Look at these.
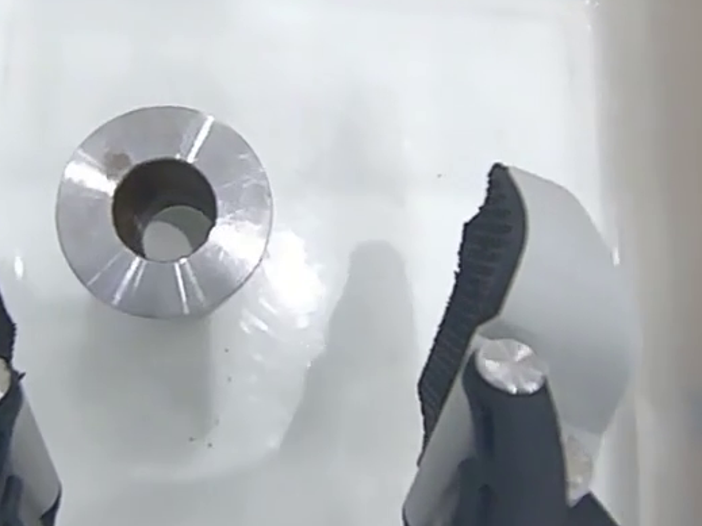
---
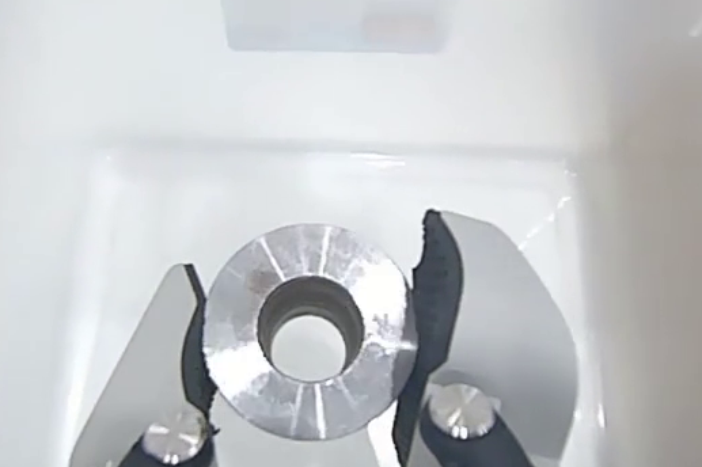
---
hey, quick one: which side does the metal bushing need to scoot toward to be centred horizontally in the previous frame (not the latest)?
right
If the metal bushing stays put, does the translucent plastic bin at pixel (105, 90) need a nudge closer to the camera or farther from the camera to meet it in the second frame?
closer
